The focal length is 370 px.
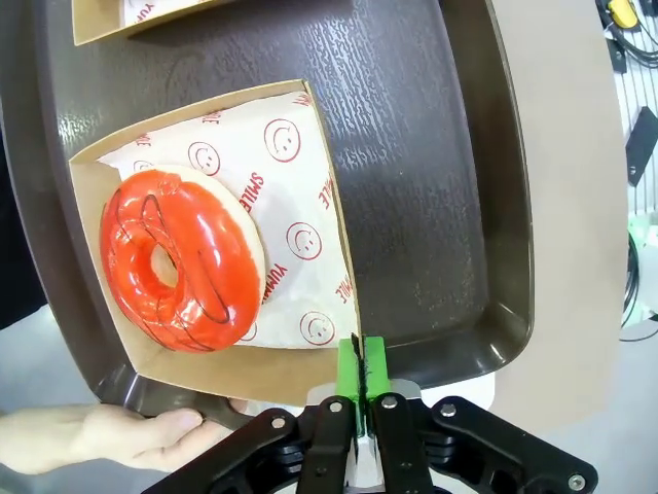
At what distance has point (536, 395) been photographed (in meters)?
0.508

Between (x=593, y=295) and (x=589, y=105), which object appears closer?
(x=589, y=105)

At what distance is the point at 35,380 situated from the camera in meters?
1.366

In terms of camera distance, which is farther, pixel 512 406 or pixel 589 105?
pixel 512 406

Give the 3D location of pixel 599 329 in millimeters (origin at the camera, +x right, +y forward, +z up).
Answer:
(438, 463, -117)

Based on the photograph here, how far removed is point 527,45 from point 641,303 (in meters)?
0.551

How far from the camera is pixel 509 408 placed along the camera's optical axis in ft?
1.677

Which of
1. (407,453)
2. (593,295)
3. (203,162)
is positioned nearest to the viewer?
(407,453)

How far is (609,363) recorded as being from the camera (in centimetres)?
48.3

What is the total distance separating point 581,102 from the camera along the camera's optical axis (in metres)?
0.357

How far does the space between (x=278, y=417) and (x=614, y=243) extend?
537 mm

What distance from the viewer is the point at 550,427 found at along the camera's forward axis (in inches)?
21.03

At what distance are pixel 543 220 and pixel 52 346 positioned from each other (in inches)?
70.62

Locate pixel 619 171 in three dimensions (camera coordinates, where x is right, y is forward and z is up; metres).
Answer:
(0.406, 0.383, 0.114)

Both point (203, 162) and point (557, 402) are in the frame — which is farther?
point (557, 402)

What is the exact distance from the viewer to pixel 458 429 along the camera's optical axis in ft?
0.300

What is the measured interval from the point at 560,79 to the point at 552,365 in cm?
41.4

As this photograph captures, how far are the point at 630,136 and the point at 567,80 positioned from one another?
31.1cm

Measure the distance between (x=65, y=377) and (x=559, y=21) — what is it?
78.46 inches

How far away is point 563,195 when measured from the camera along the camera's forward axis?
0.398 metres

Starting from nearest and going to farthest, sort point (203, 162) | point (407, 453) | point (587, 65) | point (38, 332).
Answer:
point (407, 453) → point (203, 162) → point (587, 65) → point (38, 332)

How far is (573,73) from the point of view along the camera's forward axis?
34.5 centimetres

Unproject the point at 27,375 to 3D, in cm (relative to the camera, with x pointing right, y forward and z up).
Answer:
(-144.3, 135.8, -58.9)
